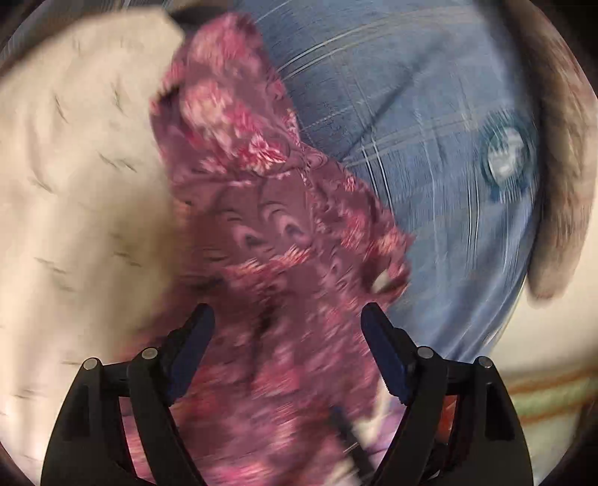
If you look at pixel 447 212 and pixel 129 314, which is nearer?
pixel 129 314

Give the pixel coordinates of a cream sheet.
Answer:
[75,168]

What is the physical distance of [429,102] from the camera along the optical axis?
0.711 feet

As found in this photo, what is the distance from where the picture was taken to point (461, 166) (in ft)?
0.85

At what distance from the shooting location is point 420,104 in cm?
22.2

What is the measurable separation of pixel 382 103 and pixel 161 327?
0.32 metres

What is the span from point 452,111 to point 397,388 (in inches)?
13.08

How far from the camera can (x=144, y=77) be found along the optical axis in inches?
3.79

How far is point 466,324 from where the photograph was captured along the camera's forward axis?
40.3 centimetres

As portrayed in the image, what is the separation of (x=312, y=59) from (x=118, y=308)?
310 mm

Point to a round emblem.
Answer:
[506,157]

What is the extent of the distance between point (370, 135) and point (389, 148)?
0.104 feet

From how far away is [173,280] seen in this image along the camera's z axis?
120 millimetres

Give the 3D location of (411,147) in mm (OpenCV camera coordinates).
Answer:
(166, -132, 261)

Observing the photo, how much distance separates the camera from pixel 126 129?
0.306 ft

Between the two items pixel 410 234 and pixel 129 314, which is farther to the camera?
pixel 410 234

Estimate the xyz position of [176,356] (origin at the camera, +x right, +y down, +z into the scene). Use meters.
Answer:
(-0.041, 0.041, 0.070)

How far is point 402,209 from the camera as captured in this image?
1.040 feet
